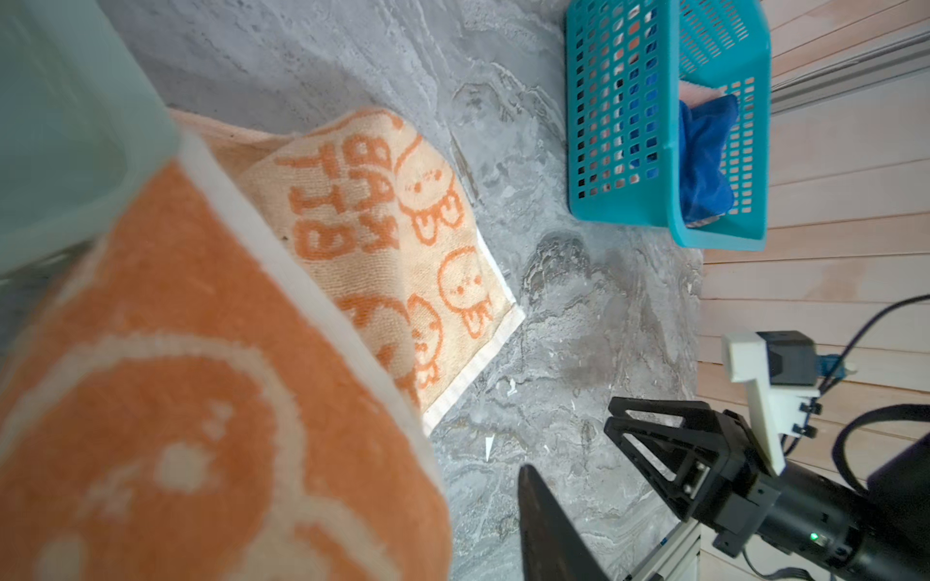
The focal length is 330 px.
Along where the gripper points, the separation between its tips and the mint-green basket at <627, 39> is 249 millimeters.
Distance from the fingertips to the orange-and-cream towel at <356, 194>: 135 millimeters.
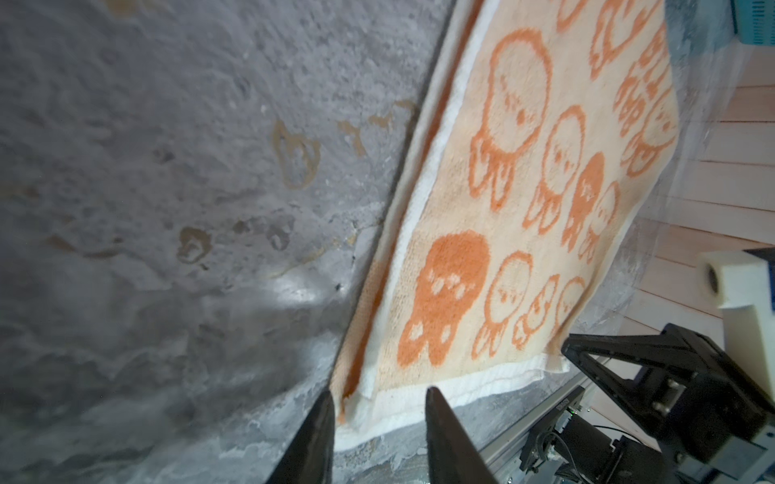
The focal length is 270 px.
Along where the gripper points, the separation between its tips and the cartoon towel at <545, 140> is 84 millimeters.
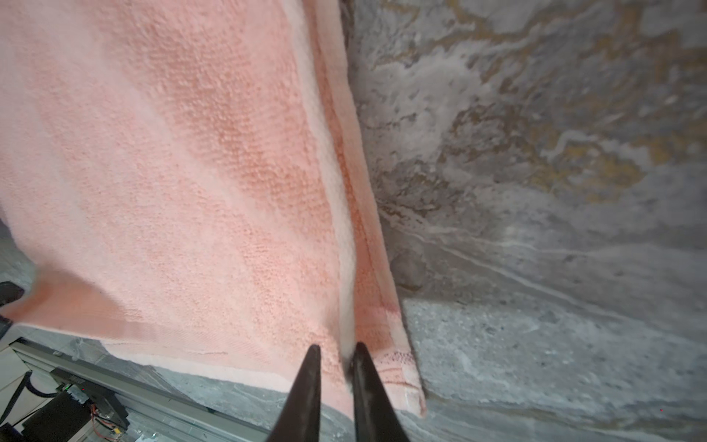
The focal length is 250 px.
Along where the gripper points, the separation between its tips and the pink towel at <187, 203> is 35 millimeters.
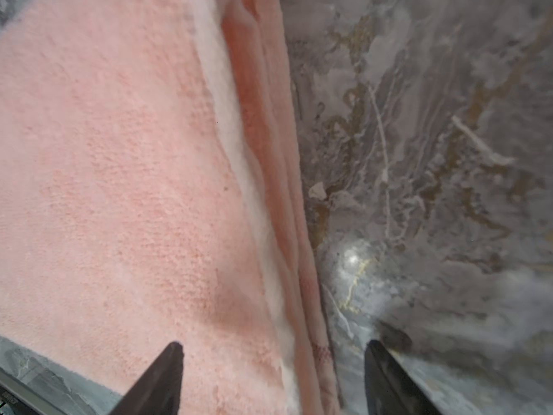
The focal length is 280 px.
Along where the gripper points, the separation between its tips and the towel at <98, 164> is 41 millimeters.
